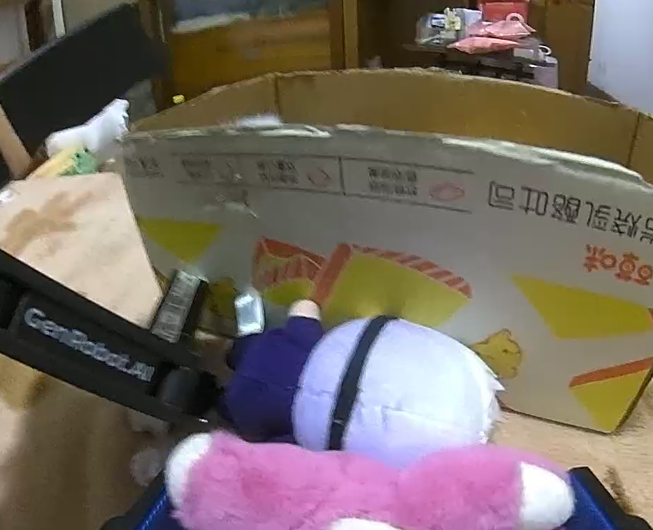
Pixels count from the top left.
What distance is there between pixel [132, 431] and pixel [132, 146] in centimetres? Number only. 12.9
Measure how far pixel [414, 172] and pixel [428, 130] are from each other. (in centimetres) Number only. 14.6
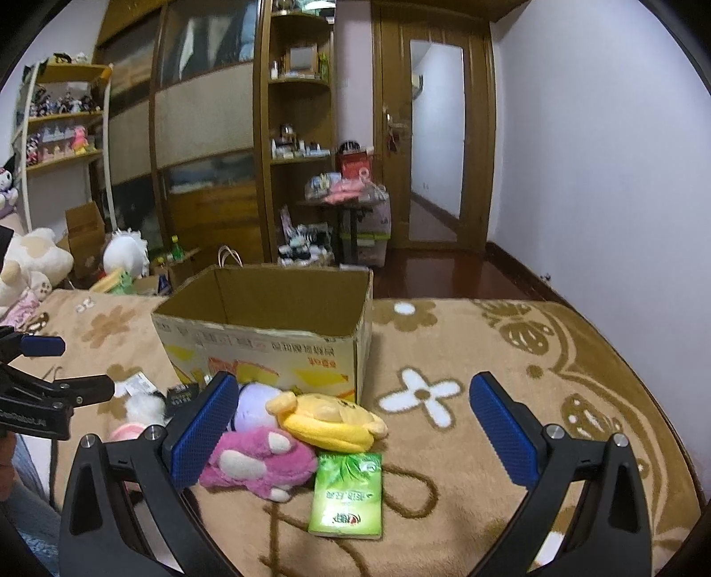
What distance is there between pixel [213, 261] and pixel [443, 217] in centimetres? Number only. 163.8
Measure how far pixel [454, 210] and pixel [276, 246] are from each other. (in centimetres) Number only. 135.0
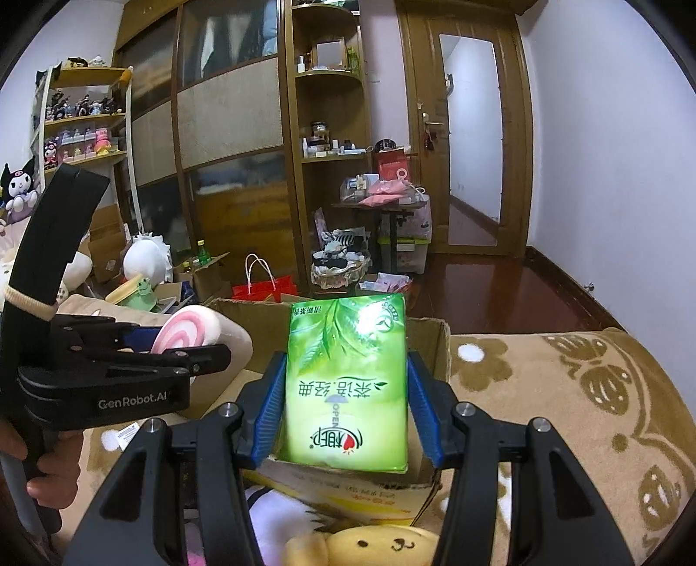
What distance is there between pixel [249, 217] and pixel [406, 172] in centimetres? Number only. 93.7
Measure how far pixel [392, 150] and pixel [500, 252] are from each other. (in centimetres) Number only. 110.3
